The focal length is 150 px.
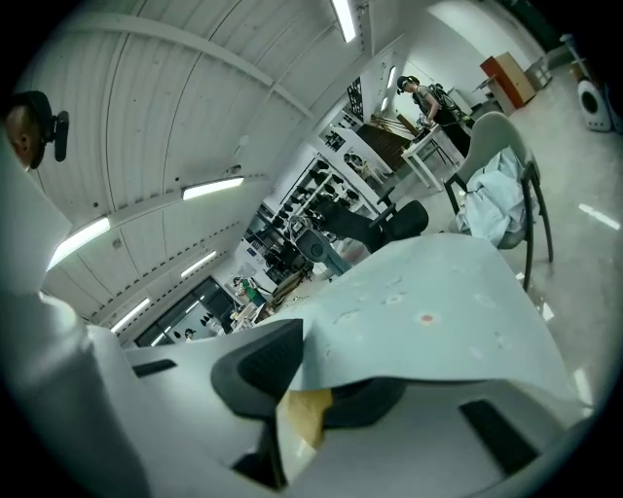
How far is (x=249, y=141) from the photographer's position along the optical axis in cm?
222.6

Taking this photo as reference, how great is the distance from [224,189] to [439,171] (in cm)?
429.8

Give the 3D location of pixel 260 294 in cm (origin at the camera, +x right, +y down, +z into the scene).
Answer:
(-140.2, 138.4, 389.4)

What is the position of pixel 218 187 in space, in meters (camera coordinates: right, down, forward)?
(-1.463, -0.926, 2.031)

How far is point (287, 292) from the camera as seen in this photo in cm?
441.7

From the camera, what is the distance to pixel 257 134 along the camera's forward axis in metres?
2.221

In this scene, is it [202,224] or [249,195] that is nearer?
[202,224]

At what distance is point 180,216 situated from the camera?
215.0 centimetres

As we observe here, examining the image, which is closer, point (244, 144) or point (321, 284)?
point (244, 144)

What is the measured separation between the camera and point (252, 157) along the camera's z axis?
8.735 feet

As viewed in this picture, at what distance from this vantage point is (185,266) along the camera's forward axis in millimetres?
3364

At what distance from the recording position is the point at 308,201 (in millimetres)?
3112

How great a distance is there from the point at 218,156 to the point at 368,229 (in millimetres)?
2484

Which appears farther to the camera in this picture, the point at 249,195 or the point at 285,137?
the point at 249,195

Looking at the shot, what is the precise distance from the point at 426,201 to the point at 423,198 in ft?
0.540

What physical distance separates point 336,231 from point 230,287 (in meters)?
4.897

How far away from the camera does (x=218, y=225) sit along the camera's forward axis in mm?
3657
